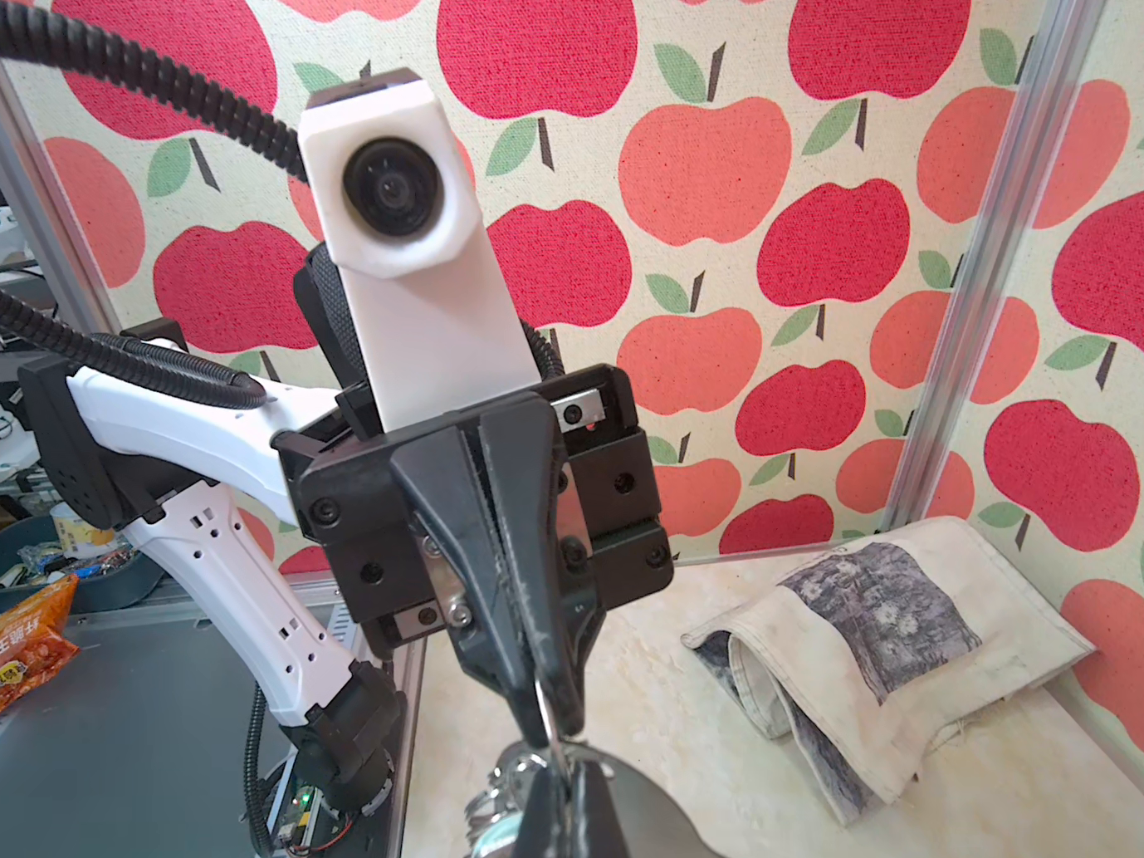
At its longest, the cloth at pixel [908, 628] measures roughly 34.6 cm.
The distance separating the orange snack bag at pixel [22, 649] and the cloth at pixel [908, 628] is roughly 101.2 cm.
